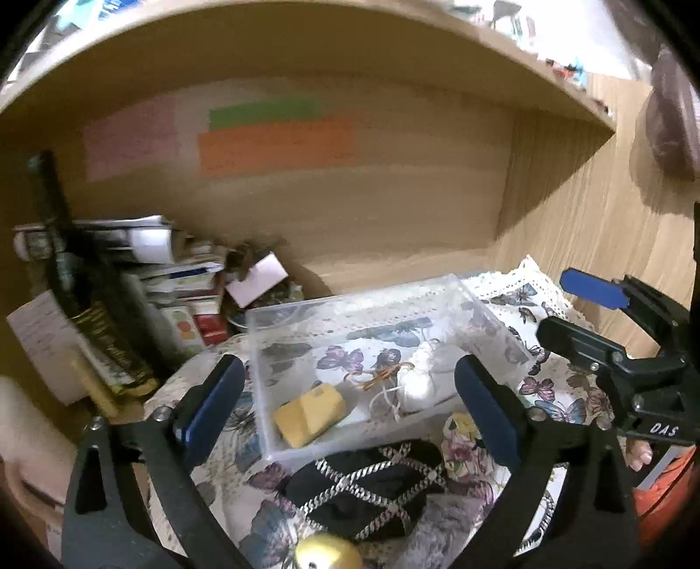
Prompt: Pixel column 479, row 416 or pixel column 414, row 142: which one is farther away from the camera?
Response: pixel column 414, row 142

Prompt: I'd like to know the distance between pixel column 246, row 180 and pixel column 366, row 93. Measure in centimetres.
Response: 19.7

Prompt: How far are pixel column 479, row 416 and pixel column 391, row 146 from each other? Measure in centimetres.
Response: 36.2

